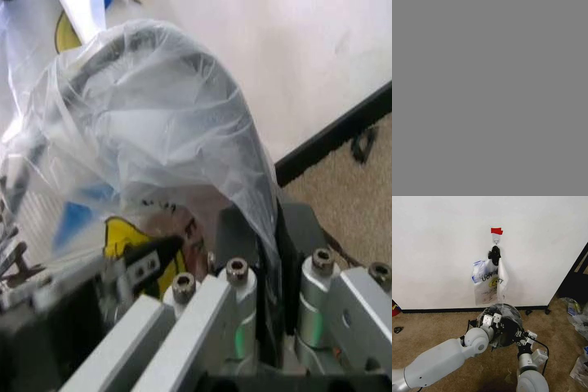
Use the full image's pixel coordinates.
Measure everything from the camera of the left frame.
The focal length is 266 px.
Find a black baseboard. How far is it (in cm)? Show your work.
Position in the image: (354, 114)
Edge pixels: (352, 108), (365, 127)
Size in pixels = √((365 - 352)² + (127 - 108)²) = 23 px
Physical size ≈ 4.6 cm
Depth = focal length · physical size / size in pixels = 266 · 4.6 / 23 = 53.2 cm
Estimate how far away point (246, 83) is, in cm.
44.4
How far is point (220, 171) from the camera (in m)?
0.114
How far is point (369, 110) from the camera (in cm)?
52.4
